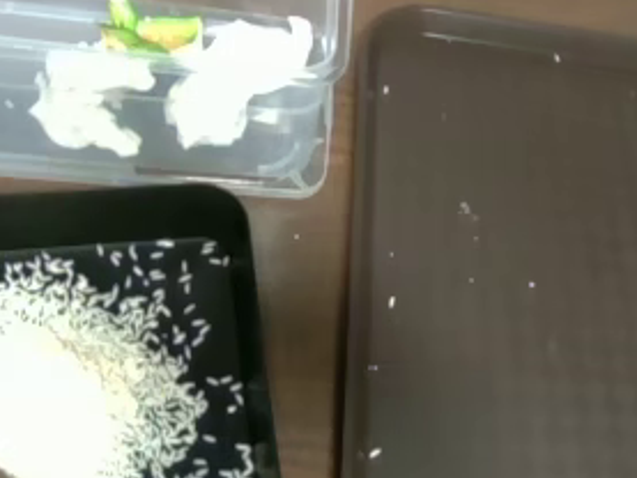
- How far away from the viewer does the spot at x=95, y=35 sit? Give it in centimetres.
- 48.8 cm
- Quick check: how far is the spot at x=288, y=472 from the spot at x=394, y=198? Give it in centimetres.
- 17.4 cm
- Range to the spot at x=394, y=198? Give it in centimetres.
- 45.1 cm
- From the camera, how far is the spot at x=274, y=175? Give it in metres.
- 0.446 m
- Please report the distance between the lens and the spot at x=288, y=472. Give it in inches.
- 14.4 in
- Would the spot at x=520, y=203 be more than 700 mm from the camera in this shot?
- no
